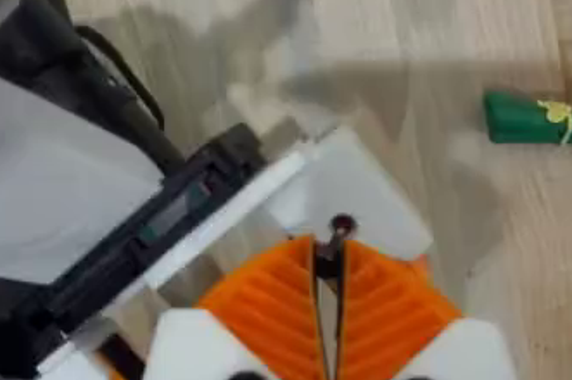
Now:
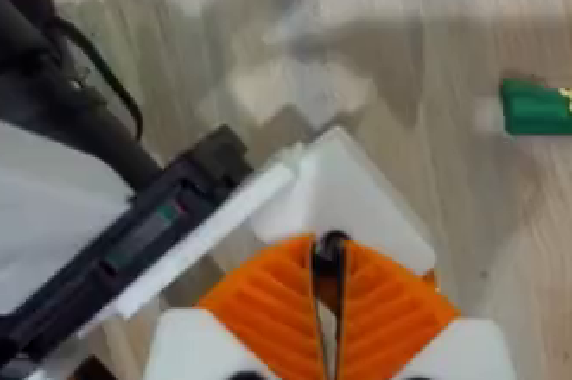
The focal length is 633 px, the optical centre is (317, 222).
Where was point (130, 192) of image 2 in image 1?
[161, 176]
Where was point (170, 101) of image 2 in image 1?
[178, 111]
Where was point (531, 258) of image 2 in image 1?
[513, 258]
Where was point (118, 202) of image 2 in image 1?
[152, 184]
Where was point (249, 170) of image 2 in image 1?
[264, 161]
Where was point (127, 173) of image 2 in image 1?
[158, 159]
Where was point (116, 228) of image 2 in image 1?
[149, 207]
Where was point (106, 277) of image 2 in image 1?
[138, 251]
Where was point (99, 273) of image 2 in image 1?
[132, 247]
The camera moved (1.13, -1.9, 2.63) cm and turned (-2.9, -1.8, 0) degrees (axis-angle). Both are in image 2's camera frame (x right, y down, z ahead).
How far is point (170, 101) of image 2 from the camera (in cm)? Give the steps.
Same point in image 1: (178, 111)
Lens distortion: small
With the camera's turn undone = (178, 111) rotated by (2.9, 1.8, 0) degrees = (197, 78)
Shift in x = 197 − 170 = 27 px
Pixels from centre = 197 − 317 = -120 px
Depth = (focal length × move right − pixels from centre × move ahead) / shift = (633 × 1.13 − (-120) × 2.63) / 27 = (715.29 − (-315.6)) / 27 = 1030.89 / 27 = 38.2 cm
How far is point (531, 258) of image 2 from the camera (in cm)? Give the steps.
Same point in image 1: (513, 258)
Lens distortion: small
With the camera's turn undone = (513, 258) rotated by (2.9, 1.8, 0) degrees = (535, 226)
Shift in y = 226 − 258 = -32 px
Pixels from centre = 226 − 222 = 4 px
Depth = (focal length × move down − pixels from centre × move ahead) / shift = (633 × (-1.9) − 4 × 2.63) / (-32) = (-1202.7 − 10.52) / (-32) = -1213.22 / (-32) = 37.9 cm
